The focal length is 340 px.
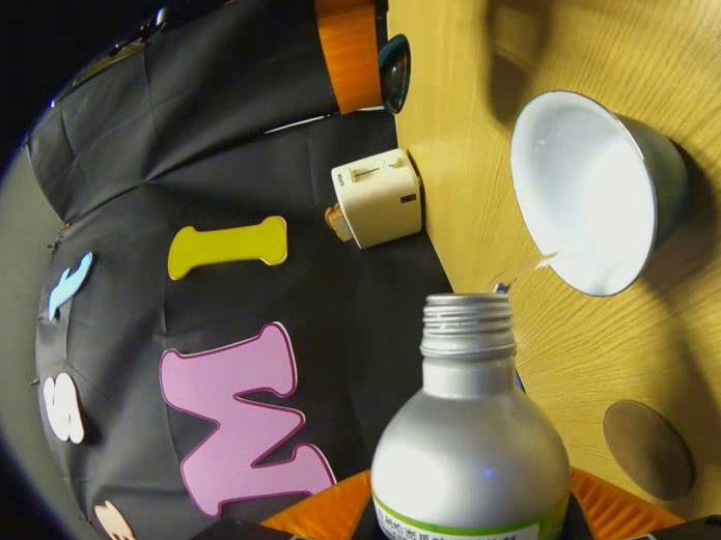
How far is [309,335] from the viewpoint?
0.58 metres

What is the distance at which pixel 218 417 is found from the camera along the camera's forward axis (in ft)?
1.61

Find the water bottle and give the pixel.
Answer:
[470, 455]

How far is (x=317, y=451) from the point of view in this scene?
17.55 inches

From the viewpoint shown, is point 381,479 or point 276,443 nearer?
point 381,479

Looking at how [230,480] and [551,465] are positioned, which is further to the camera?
[230,480]

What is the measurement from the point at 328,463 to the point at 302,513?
0.43m

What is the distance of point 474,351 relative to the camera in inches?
2.96

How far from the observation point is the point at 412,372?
51.3cm

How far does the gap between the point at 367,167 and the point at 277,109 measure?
0.33m

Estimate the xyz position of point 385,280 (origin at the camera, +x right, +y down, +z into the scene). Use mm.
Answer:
(47, 22, 627)

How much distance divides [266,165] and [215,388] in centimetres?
51.2

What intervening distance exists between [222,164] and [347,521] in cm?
78.3

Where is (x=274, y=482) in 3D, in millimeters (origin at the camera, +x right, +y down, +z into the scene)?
(-170, 358, 415)

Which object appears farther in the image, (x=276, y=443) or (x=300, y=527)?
(x=276, y=443)

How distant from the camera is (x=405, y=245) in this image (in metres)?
0.67

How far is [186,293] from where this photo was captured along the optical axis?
2.179 feet

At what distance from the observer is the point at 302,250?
2.275ft
